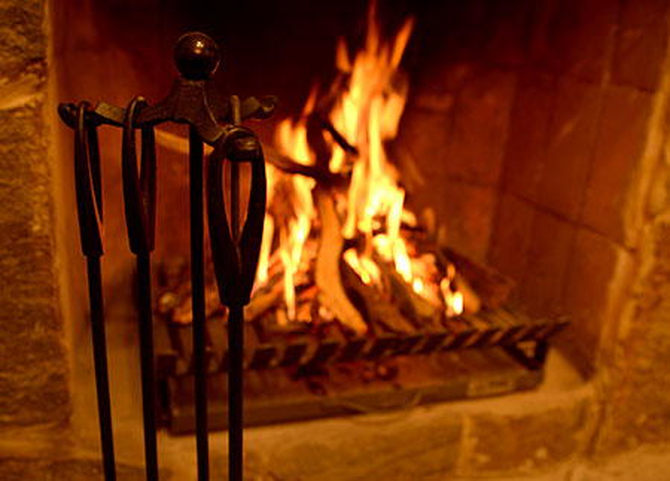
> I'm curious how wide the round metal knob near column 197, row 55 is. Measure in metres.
0.04 metres
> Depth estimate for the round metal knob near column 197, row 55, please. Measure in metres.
0.99 metres
